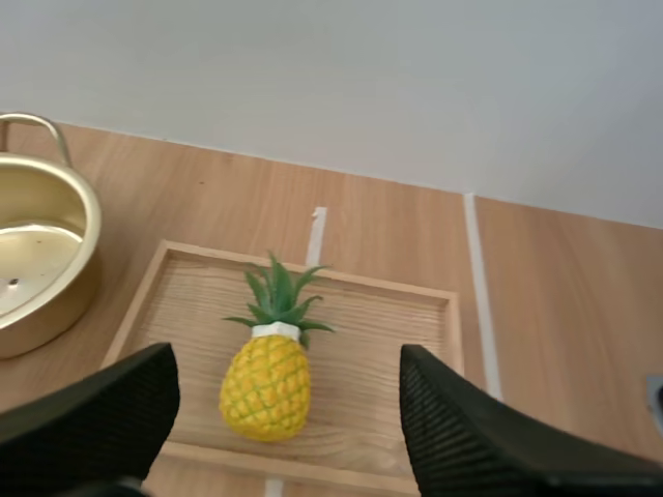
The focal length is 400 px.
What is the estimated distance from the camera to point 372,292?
0.348 m

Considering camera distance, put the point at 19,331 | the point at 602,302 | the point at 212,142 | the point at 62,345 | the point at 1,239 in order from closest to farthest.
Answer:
the point at 19,331, the point at 62,345, the point at 1,239, the point at 602,302, the point at 212,142

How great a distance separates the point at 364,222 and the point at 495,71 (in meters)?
0.179

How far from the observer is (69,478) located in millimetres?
70

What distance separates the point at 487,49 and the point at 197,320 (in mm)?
323

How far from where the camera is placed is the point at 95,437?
0.077m

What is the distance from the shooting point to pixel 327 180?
0.439 meters

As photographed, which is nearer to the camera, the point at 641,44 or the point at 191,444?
the point at 191,444

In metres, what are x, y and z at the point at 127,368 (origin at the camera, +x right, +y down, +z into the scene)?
(-0.048, 0.027, 0.092)

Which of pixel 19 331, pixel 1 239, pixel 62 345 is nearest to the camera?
pixel 19 331

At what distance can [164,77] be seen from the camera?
38.0 centimetres

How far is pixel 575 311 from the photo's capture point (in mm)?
379

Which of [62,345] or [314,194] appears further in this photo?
[314,194]

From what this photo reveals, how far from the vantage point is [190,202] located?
1.302ft

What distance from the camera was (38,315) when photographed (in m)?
0.260

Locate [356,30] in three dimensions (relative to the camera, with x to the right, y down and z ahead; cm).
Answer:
(1.9, -18.2, 32.6)

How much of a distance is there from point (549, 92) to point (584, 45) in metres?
0.043

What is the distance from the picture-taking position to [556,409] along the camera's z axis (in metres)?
0.321

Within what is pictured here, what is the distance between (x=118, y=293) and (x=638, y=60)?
46.7 centimetres

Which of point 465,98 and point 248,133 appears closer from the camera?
point 465,98

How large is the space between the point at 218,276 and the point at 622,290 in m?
0.395

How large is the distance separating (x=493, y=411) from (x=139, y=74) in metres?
0.425

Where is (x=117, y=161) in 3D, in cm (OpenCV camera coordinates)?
(-22.6, -9.6, 41.6)
